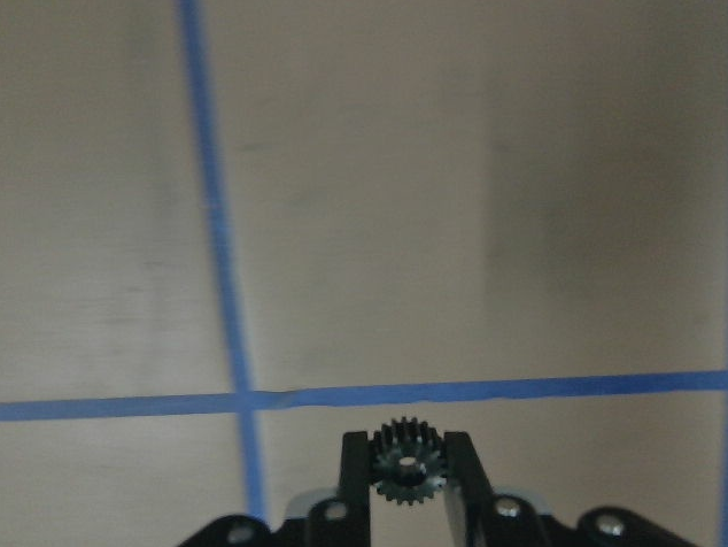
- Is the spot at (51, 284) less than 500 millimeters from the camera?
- Yes.
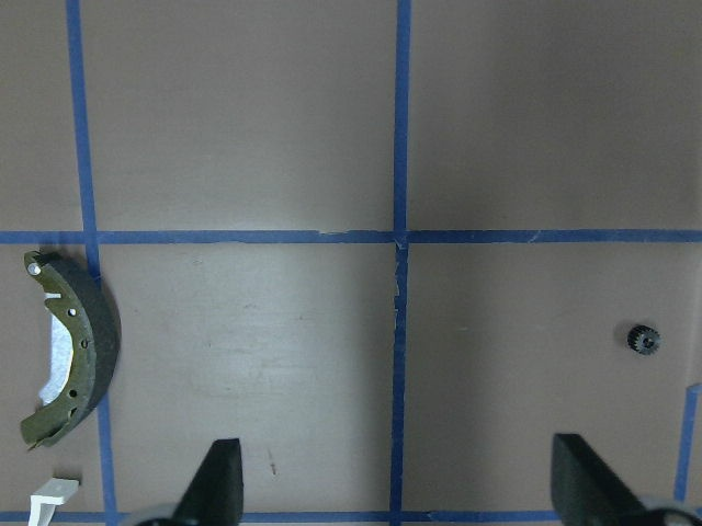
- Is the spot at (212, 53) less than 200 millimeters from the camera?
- No.
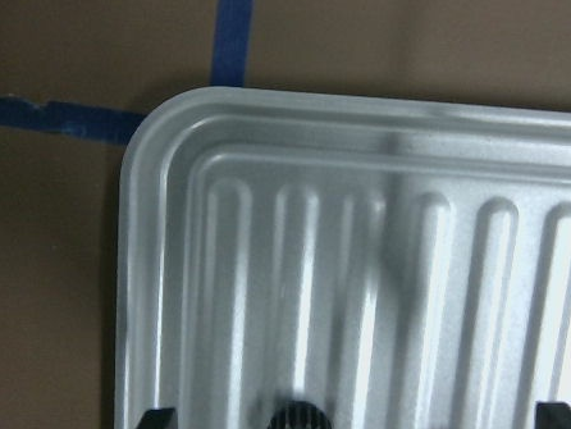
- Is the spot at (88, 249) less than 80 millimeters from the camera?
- No.
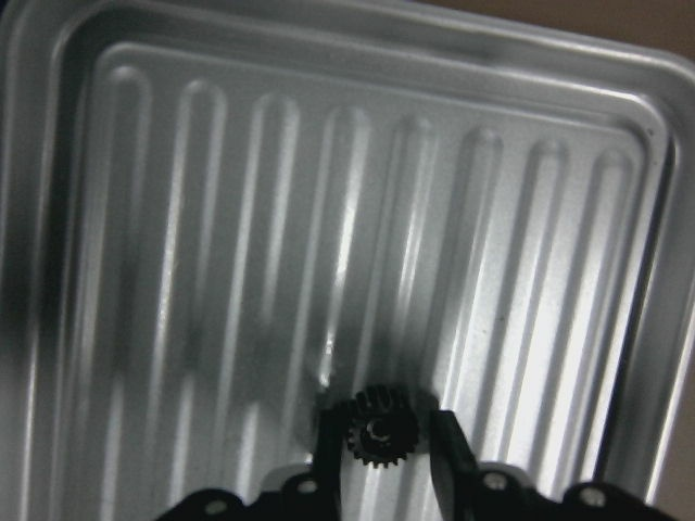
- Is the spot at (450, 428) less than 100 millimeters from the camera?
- No.
